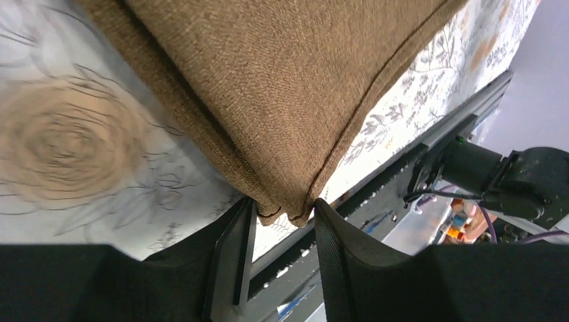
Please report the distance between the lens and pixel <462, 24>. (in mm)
258 millimeters
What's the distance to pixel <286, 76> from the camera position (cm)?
12.6 centimeters
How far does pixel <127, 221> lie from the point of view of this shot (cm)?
10.6 centimeters
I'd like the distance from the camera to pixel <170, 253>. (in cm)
7.6 centimeters
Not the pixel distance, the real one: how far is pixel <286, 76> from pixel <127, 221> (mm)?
86 millimeters
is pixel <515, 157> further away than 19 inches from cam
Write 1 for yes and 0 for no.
0
